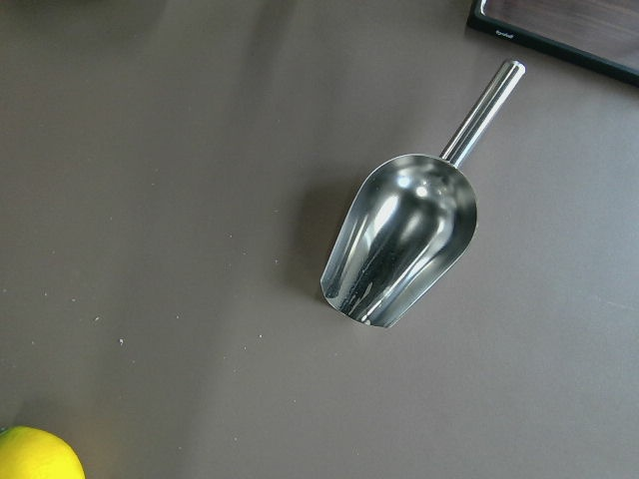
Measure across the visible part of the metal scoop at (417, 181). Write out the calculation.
Real span: about 8.1 cm
Edge pixels: (383, 164), (475, 210)
Apparent span = sqrt((475 - 383)^2 + (210 - 164)^2) = 103 px
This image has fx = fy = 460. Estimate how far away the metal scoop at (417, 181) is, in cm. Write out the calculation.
Depth = focal length * real span / apparent span = 460 * 8.1 / 103 = 36.2 cm
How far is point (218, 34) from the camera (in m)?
0.39
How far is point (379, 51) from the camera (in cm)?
40.3
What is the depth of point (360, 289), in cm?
37.7
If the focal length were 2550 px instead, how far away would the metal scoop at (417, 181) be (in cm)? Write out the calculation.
Depth = focal length * real span / apparent span = 2550 * 8.1 / 103 = 200.5 cm
